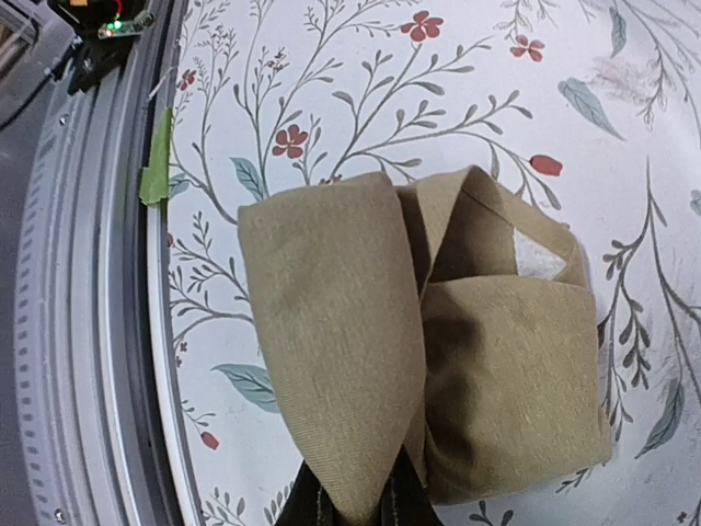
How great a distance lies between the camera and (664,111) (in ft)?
0.325

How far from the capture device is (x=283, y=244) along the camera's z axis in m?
0.079

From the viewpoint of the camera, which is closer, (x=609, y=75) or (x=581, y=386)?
(x=581, y=386)

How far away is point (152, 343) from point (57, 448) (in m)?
0.098

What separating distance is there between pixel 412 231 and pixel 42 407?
0.234m

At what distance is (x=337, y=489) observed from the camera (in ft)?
0.215

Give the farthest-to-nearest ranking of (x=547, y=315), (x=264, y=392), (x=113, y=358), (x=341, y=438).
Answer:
(x=113, y=358) → (x=264, y=392) → (x=547, y=315) → (x=341, y=438)

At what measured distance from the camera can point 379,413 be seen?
0.069 meters

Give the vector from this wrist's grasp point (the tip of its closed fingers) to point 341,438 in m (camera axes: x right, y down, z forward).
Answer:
(-0.004, -0.018, -0.026)

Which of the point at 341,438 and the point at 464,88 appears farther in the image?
the point at 464,88

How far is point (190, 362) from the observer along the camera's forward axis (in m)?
0.134

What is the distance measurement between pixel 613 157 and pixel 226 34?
0.659 ft

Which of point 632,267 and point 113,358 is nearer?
point 632,267

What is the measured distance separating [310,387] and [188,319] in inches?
3.49

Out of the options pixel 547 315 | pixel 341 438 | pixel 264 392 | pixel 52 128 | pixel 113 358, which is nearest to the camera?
pixel 341 438

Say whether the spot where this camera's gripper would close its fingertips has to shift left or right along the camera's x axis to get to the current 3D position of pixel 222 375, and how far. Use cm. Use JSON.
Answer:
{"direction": "left", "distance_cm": 4.9}

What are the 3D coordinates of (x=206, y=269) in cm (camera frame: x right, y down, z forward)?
(-5.8, 0.3, 14.1)

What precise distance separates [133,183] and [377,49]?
0.501 ft

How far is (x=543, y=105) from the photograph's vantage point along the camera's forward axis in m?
0.115

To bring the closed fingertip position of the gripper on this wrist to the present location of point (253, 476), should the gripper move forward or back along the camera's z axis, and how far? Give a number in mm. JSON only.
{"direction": "forward", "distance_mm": 23}

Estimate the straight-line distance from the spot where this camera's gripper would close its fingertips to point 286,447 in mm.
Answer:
34

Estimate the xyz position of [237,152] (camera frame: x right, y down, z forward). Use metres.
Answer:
(-0.049, -0.046, 0.150)

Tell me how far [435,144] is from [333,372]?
0.088 metres

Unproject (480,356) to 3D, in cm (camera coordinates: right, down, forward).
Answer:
(3.5, 2.6, 9.5)

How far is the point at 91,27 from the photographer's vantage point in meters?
0.218

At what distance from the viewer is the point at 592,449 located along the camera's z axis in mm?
78

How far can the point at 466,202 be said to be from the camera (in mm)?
111
